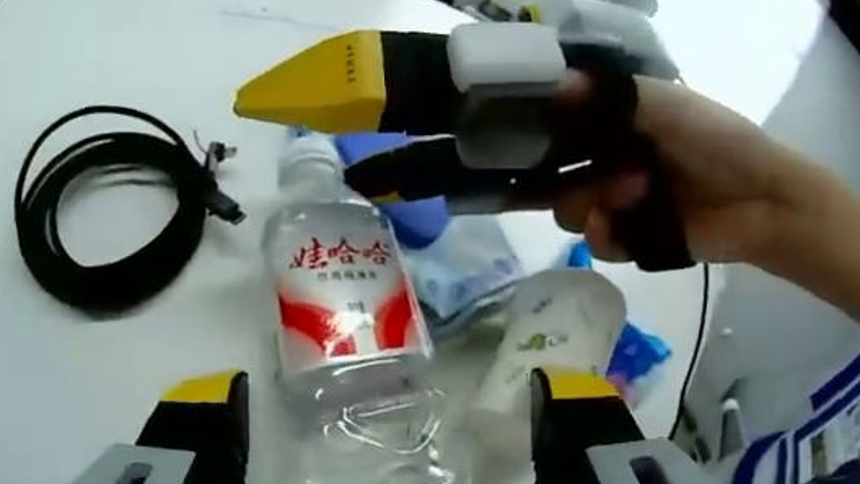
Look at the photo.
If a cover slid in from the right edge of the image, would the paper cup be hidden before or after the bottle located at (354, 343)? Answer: before
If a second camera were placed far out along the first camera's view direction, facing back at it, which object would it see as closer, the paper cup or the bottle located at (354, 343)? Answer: the paper cup
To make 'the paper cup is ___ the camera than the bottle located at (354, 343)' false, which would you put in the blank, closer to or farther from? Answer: closer to
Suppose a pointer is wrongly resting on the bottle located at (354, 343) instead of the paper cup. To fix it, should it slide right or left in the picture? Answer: right
